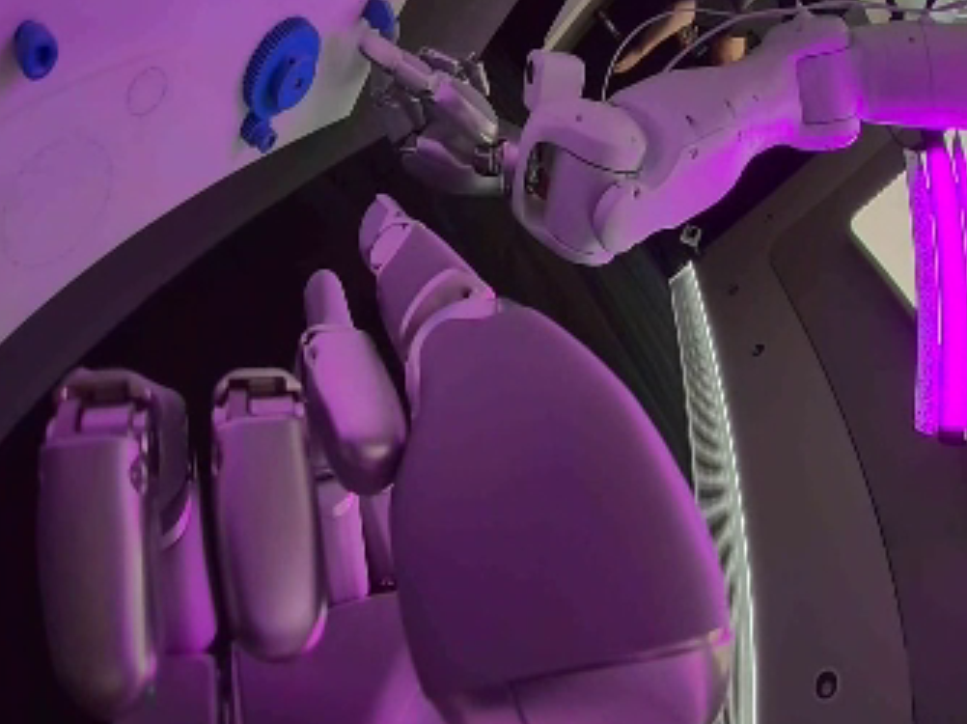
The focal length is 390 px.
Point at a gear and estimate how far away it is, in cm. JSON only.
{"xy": [279, 62], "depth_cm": 20.5}
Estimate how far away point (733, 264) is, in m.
2.209
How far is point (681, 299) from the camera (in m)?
2.482
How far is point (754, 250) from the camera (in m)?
2.092
